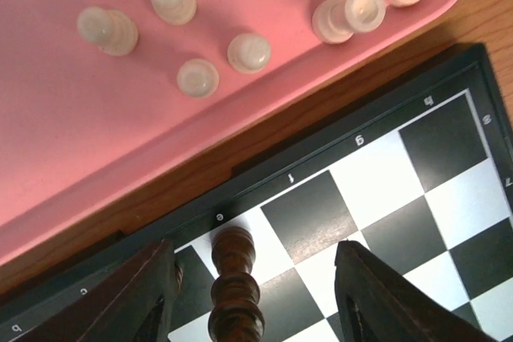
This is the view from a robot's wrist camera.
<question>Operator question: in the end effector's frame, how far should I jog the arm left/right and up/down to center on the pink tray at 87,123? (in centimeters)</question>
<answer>Left 6.8 cm, up 2.3 cm</answer>
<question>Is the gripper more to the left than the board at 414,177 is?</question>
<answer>Yes</answer>
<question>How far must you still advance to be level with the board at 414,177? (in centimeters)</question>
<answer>About 4.6 cm</answer>
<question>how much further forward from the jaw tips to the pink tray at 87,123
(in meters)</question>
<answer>About 0.050 m</answer>
